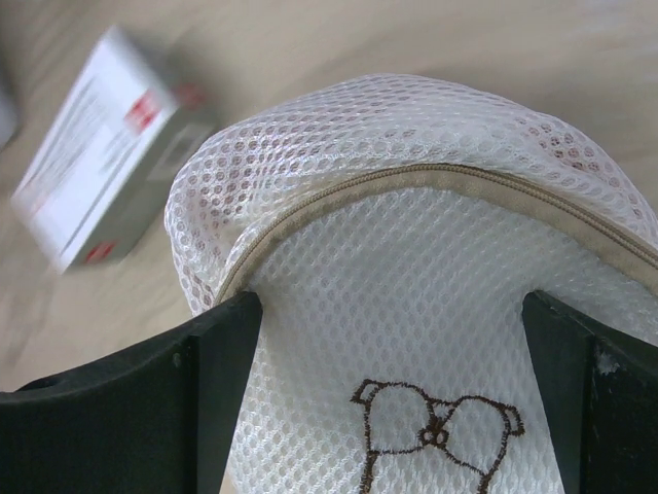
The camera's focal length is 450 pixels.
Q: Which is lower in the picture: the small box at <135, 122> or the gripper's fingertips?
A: The gripper's fingertips are lower in the picture.
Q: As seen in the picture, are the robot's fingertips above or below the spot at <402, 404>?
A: The robot's fingertips appear above the spot at <402, 404> in the picture.
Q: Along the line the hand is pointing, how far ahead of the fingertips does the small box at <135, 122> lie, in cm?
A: 9.2 centimeters in the pointing direction.
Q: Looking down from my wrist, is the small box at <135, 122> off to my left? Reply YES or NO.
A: YES.
